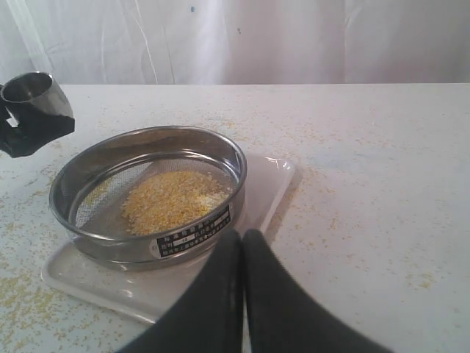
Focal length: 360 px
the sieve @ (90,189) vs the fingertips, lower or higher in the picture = higher
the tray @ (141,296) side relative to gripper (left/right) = left
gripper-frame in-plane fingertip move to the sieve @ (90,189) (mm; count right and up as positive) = (-169, -109)
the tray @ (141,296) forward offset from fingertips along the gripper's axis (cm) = 15.9
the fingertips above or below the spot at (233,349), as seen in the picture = above
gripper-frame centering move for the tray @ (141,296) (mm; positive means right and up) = (-81, -148)
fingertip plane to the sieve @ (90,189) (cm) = 29.6
